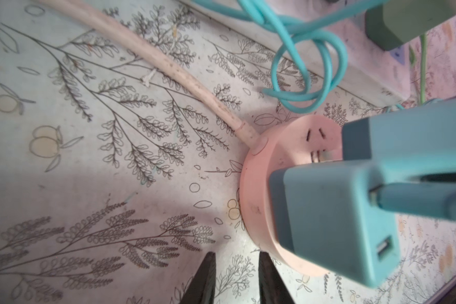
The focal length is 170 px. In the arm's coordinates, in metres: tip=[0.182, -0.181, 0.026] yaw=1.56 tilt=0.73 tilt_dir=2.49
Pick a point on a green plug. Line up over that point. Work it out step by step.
Green plug: at (400, 20)
Where the gripper would land: (221, 249)
Offset right in the picture ≈ 0.127 m
Offset up in the picture ≈ 0.159 m
Picture right, in the arm's axes = (cos(yaw), sin(yaw)) = (cos(1.56), sin(1.56)) = (0.011, 1.000)
Picture up, in the arm's axes = (-sin(yaw), cos(yaw)) = (-1.000, 0.011)
Move = offset right × picture right + offset up × picture up = 0.127 × (0.011, 1.000) + 0.159 × (-1.000, 0.011) = (-0.158, 0.129) m
New position = tip + move = (0.182, -0.181) + (-0.158, 0.129) = (0.024, -0.052) m
Distance to move = √((-0.158)² + 0.129²) = 0.204 m
Lined up before moving (within 0.02 m)? 0.204 ≥ 0.02, so no
